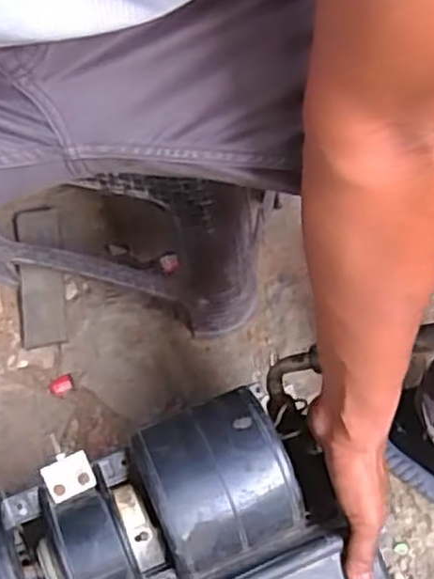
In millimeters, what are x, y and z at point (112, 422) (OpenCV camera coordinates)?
(-111, 142, 776)

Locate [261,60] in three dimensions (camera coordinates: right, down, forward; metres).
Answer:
(0.025, -0.128, 0.415)

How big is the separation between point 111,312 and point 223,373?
5.50 inches

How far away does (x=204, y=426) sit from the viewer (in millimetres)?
553

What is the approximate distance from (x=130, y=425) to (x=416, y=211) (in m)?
0.477

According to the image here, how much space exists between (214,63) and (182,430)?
0.271 metres

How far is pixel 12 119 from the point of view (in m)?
0.429

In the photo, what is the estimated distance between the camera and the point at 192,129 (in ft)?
1.433

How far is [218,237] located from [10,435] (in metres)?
0.318

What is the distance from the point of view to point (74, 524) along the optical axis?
537mm

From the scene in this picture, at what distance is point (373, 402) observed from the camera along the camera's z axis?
19.52 inches

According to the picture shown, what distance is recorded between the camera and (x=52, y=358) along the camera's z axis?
808 mm

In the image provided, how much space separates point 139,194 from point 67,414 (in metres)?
0.296

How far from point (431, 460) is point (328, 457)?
17.9 centimetres

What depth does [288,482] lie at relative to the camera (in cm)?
53.5

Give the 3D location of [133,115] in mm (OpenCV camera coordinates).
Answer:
(-49, -101, 433)

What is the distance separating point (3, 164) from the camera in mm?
441

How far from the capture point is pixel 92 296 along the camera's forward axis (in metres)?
0.828
